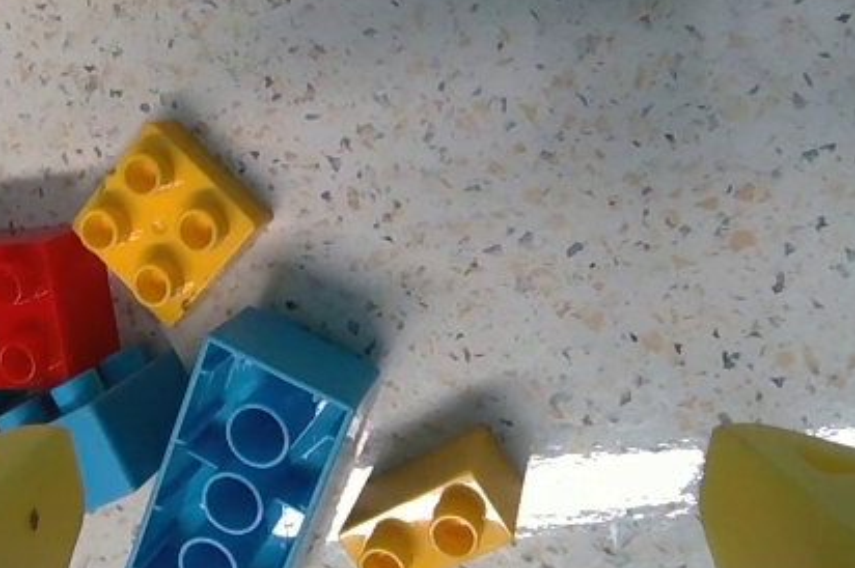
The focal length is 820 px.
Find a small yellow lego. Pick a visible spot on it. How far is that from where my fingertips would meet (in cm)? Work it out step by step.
Where the fingertips would meet: at (388, 465), depth ~ 9.3 cm
Small yellow lego: at (430, 513), depth ~ 15.1 cm
Forward = object depth - fingertip depth = 15.1 - 9.3 = 5.8 cm
Right of the fingertips ~ 0.9 cm
Down from the fingertips ~ 3.1 cm
Distance = sqrt(forward**2 + right**2 + down**2) = sqrt(5.8**2 + 0.9**2 + 3.1**2) = 6.6 cm
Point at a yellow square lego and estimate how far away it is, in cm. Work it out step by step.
Pixel: (171, 218)
Opposite edges: (114, 275), (218, 159)
Size in pixels = sqrt((218 - 114)**2 + (275 - 159)**2) = 156 px
Actual size ~ 3.3 cm
Distance from the camera = focal length * actual size / size in pixels = 820 * 3.3 / 156 = 17.3 cm
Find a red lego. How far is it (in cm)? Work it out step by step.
Pixel: (19, 305)
Opposite edges: (6, 234), (37, 391)
Size in pixels = sqrt((37 - 6)**2 + (391 - 234)**2) = 160 px
Actual size ~ 3.3 cm
Distance from the camera = focal length * actual size / size in pixels = 820 * 3.3 / 160 = 16.9 cm
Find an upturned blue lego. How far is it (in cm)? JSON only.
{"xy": [237, 477], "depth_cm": 15.7}
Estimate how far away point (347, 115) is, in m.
0.165
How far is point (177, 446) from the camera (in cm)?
15.9
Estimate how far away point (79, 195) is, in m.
0.184
